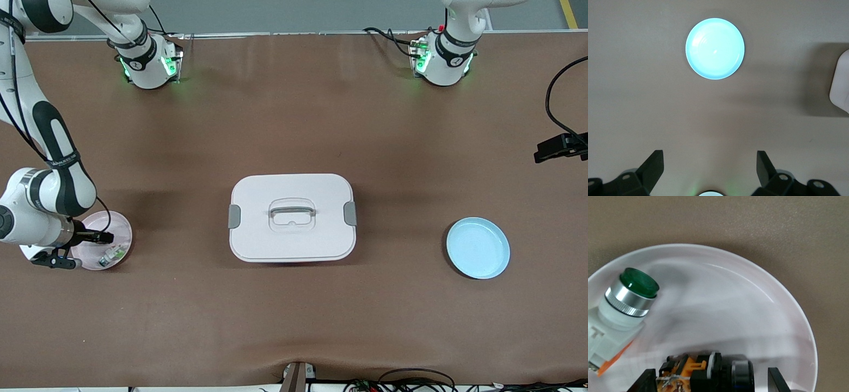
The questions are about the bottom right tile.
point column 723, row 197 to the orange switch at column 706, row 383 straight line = 122 millimeters
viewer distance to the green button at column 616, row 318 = 115 millimeters
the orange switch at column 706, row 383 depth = 125 millimeters
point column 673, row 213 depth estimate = 129 millimeters
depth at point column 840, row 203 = 123 millimeters
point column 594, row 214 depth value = 131 millimeters
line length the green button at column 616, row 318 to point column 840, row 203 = 158 millimeters
